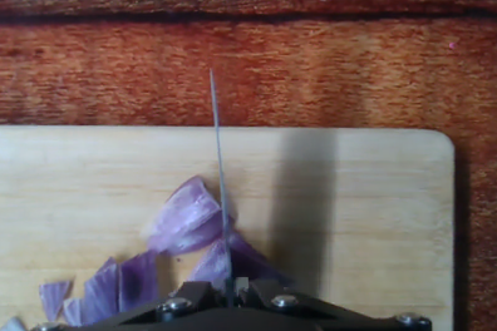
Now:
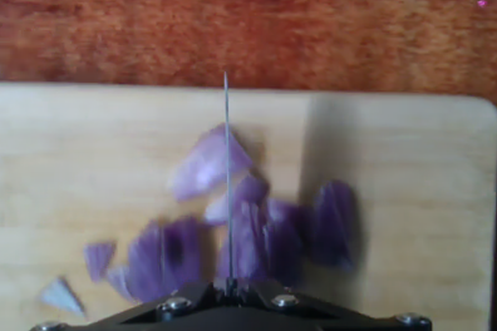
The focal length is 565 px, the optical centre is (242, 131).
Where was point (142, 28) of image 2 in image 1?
[102, 69]
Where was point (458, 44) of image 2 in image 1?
[411, 80]
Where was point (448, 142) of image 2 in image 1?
[405, 174]
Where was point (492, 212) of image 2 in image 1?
[451, 243]
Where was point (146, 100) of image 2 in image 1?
[106, 140]
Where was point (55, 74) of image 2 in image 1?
[16, 116]
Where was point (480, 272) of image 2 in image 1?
[442, 304]
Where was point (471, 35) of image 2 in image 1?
[423, 71]
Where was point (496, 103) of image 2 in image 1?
[450, 135]
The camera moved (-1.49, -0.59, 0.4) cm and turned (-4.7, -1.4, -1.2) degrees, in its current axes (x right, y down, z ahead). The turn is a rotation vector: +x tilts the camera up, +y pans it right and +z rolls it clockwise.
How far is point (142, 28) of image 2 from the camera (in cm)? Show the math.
Match in image 1: (102, 69)
Lens distortion: small
Without the rotation = (102, 69) rotated by (4.7, 1.4, 1.2) degrees = (117, 19)
Disparity in x = 117 - 142 = -25 px
Pixels from centre = 117 - 242 = -125 px
Depth = (focal length * move right - pixels from centre * move ahead) / disparity = (565 * (-1.49) - (-125) * 0.4) / (-25) = (-841.85 - (-50)) / (-25) = -791.85 / (-25) = 31.7 cm
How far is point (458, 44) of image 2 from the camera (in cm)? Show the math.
Match in image 1: (411, 80)
Lens distortion: small
Without the rotation = (411, 80) rotated by (4.7, 1.4, 1.2) degrees = (430, 36)
Disparity in x = 430 - 458 = -28 px
Pixels from centre = 430 - 242 = 188 px
Depth = (focal length * move right - pixels from centre * move ahead) / disparity = (565 * (-1.49) - 188 * 0.4) / (-28) = (-841.85 - 75.2) / (-28) = -917.05 / (-28) = 32.8 cm
